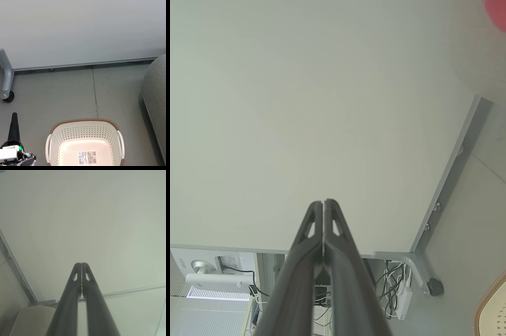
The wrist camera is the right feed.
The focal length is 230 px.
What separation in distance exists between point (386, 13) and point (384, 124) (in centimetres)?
27.5

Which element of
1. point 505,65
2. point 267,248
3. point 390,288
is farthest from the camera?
point 390,288

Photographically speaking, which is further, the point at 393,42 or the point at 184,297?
the point at 184,297

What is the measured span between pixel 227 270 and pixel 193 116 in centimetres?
104.3

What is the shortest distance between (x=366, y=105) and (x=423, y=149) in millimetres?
244

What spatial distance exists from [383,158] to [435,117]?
0.642ft

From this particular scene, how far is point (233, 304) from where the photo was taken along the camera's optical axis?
104.97 inches

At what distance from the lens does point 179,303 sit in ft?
8.326

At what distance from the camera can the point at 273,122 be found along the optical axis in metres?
0.683

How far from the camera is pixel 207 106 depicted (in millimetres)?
643

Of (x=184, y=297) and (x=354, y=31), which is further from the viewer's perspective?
(x=184, y=297)

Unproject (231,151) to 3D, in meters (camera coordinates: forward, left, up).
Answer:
(0.711, 0.337, 0.052)

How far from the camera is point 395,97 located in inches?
26.90

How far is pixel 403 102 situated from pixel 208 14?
549 mm

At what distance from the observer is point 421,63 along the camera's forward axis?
64.7cm

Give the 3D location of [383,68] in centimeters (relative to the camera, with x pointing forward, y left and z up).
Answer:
(64.5, -12.0, 26.5)

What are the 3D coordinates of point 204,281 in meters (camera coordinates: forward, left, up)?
(1.212, 0.765, -0.650)

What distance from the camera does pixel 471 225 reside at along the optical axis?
756 millimetres

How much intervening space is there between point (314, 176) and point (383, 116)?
293mm

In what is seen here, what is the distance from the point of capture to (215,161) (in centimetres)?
72.0

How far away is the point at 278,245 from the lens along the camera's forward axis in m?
0.916

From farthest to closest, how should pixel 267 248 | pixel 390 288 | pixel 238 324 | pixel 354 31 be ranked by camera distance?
pixel 238 324, pixel 390 288, pixel 267 248, pixel 354 31

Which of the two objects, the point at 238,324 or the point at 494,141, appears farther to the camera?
the point at 238,324
